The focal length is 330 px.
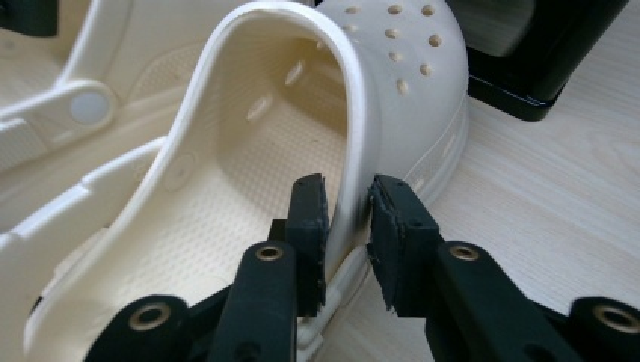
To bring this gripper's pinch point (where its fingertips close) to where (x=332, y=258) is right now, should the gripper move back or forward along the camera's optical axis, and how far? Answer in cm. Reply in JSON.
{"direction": "back", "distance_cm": 2.4}

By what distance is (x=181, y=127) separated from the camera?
0.419 feet

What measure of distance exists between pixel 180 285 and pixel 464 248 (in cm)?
12.3

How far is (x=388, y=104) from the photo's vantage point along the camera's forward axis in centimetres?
14.4

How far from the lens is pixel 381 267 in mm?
85

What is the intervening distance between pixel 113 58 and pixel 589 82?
28.9 centimetres

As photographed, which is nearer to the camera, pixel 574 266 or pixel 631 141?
pixel 574 266

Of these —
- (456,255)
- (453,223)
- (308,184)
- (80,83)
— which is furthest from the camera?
(453,223)

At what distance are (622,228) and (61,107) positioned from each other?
0.895 ft

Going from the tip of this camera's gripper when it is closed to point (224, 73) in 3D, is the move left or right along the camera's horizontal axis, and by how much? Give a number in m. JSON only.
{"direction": "left", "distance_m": 0.048}

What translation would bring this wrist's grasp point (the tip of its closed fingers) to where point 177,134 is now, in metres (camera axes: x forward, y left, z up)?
(0.016, 0.065, 0.025)

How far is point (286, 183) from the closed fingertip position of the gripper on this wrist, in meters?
0.073

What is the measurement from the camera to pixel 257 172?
17.8cm

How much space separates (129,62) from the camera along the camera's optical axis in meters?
0.154

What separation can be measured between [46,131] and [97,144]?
0.078 feet

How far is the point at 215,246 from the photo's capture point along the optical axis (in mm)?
160

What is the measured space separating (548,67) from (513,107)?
0.097ft

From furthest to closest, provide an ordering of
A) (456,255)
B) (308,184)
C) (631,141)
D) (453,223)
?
1. (631,141)
2. (453,223)
3. (308,184)
4. (456,255)

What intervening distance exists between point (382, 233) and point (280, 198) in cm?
9.9

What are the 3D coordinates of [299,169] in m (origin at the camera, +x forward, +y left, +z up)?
(0.184, 0.011, 0.006)

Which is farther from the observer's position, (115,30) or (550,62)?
(550,62)

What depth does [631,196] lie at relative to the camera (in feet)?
0.582

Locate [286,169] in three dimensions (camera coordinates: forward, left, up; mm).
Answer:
(183, 19, 6)

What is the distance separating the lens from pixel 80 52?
0.137m

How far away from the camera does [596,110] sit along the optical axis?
0.210 metres

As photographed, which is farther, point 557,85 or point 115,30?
point 557,85

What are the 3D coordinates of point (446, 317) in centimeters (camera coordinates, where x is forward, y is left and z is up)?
(6.6, -2.6, -2.8)
